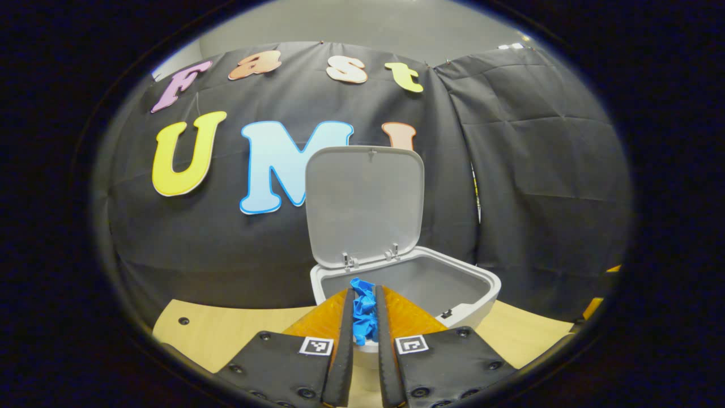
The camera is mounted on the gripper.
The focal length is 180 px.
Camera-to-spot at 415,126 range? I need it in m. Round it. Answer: 0.82 metres
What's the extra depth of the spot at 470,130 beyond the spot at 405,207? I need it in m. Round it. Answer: 0.48 metres
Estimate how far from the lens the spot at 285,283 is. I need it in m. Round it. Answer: 0.54 metres
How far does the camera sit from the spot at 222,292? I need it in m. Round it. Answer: 0.45 metres
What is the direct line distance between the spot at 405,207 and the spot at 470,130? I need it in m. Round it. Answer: 0.91 metres
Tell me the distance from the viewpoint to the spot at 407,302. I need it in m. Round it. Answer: 0.10 metres
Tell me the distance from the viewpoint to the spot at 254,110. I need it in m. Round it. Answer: 0.51 metres
